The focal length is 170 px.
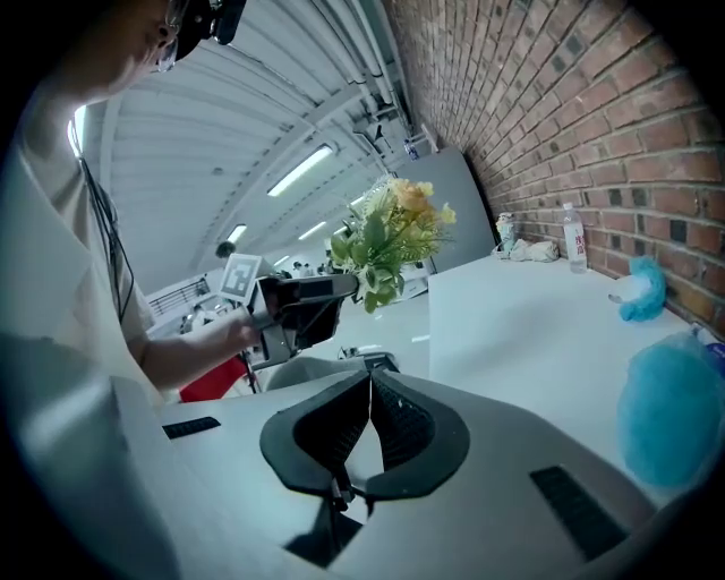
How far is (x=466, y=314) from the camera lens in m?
0.505

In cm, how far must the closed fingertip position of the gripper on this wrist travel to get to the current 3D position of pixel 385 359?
63.0

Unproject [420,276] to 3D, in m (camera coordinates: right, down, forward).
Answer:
(0.854, -0.171, 2.810)

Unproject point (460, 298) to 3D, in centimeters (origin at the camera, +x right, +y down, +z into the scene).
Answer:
(34.8, 4.4, 61.6)

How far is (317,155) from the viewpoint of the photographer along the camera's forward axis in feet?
6.078

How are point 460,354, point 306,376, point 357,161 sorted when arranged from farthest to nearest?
point 357,161 → point 306,376 → point 460,354

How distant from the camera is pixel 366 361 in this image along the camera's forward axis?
709mm

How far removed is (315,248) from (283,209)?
4.003 feet

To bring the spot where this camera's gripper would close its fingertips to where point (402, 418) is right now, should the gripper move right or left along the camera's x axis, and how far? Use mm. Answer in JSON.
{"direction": "right", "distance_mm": 23}

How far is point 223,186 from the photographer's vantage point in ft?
5.903

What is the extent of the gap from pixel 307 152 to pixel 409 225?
2.825 metres

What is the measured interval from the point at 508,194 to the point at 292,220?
4232 millimetres

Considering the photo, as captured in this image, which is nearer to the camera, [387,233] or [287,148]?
[387,233]

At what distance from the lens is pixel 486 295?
54.1cm

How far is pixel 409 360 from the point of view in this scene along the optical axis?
145.4 centimetres

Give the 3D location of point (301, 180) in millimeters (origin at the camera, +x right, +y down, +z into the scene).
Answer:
(-1273, -2000, 2806)

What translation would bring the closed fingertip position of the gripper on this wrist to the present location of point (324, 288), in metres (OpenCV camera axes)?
(-0.049, -0.052, 0.104)

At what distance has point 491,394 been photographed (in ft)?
0.779

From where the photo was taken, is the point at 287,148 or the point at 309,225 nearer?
the point at 287,148

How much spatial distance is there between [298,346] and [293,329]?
29mm

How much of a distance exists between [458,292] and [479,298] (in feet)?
0.407

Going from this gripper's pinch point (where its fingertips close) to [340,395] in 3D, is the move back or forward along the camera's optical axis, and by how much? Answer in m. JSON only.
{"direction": "back", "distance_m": 0.029}

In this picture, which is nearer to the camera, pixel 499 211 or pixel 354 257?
pixel 354 257

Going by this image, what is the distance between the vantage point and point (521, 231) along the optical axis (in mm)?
716

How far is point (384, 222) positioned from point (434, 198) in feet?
3.601

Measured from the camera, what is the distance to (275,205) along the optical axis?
3.051 m

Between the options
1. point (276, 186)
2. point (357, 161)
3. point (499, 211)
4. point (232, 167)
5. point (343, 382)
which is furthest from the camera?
point (357, 161)
